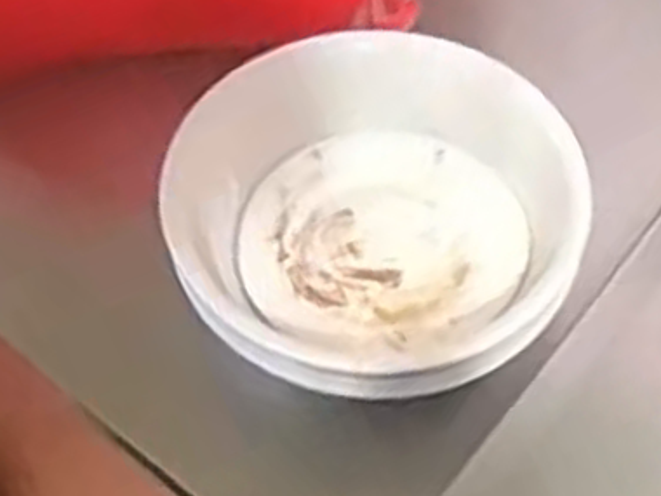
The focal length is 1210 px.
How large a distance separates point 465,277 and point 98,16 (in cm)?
40.4

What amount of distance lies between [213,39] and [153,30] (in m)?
0.05

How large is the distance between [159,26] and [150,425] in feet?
1.18

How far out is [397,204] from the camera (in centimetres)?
84.6

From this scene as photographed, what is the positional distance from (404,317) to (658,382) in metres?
0.17

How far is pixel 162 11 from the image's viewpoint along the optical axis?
991 millimetres

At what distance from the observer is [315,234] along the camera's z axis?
834 mm

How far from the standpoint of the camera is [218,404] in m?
0.81

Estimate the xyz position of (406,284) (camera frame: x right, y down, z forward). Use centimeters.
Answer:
(5.1, 2.4, 80.4)

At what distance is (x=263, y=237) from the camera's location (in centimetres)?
81.3

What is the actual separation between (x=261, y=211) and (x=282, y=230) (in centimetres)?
2.0

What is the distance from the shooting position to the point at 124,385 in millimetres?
798

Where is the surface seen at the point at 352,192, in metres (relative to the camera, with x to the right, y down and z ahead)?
(0.016, -0.040, 0.865)

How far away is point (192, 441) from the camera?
81.3cm

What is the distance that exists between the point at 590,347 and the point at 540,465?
85 mm

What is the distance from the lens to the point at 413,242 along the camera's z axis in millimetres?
817

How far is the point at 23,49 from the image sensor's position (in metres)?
1.02

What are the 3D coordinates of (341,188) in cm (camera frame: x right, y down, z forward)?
(0.8, -4.3, 86.9)
